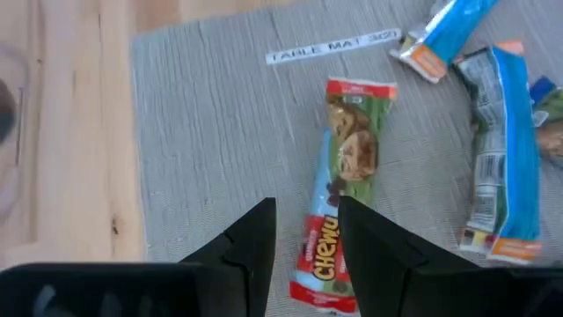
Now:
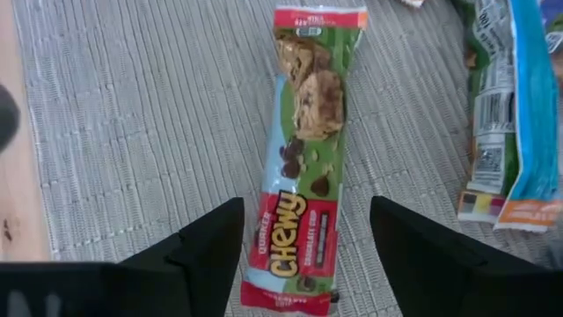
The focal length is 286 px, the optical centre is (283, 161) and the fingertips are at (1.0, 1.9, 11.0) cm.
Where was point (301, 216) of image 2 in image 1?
[339, 236]
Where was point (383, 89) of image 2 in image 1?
[405, 145]
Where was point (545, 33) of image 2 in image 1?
[533, 111]
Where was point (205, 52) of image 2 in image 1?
[270, 105]
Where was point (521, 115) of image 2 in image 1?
[509, 174]
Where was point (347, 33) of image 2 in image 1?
[381, 102]
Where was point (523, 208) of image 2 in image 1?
[511, 244]
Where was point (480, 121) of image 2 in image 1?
[480, 175]
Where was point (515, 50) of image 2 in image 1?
[506, 125]
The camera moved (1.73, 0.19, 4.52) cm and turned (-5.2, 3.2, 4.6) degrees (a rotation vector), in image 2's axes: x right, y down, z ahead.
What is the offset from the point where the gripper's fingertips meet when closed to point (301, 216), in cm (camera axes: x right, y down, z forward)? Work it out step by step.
Same point in image 1: (339, 236)
Lens distortion: small
With the camera's turn undone = (339, 236) rotated by (5.2, -3.2, -4.6) degrees = (326, 204)
Disparity in x = 326 - 301 = 25 px
Pixels from centre = 326 - 283 = 43 px
Depth = (focal length * move right - pixels from centre * move ahead) / disparity = (286 * 1.73 - 43 * 4.52) / 25 = (494.78 - 194.36) / 25 = 300.42 / 25 = 12.0 cm
Right of the camera = (x - centre x) * depth / focal length = (301 - 283) * 12.0 / 286 = 0.8 cm
Down from the camera = (y - centre y) * depth / focal length = (216 - 161) * 12.0 / 286 = 2.3 cm
From the fingertips = (right, down, depth) - fingertips = (0.8, 2.3, 12.0) - (1.0, 1.9, 11.0) = (-0.2, 0.4, 1.0) cm
Between the fingers? maybe
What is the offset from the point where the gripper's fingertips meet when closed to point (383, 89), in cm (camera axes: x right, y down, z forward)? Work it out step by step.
Same point in image 1: (405, 145)
Lens distortion: small
With the camera's turn undone = (405, 145) rotated by (5.2, -3.2, -4.6) degrees = (385, 110)
Disparity in y = 110 - 89 = 21 px
Pixels from centre = 110 - 161 = -51 px
Depth = (focal length * move down - pixels from centre * move ahead) / disparity = (286 * 0.19 - (-51) * 4.52) / 21 = (54.34 - (-230.52)) / 21 = 284.86 / 21 = 13.6 cm
Right of the camera = (x - centre x) * depth / focal length = (383 - 283) * 13.6 / 286 = 4.8 cm
Down from the camera = (y - centre y) * depth / focal length = (89 - 161) * 13.6 / 286 = -3.4 cm
From the fingertips = (right, down, depth) - fingertips = (4.8, -3.4, 13.6) - (1.0, 1.9, 11.0) = (3.8, -5.3, 2.6) cm
Between the fingers? no
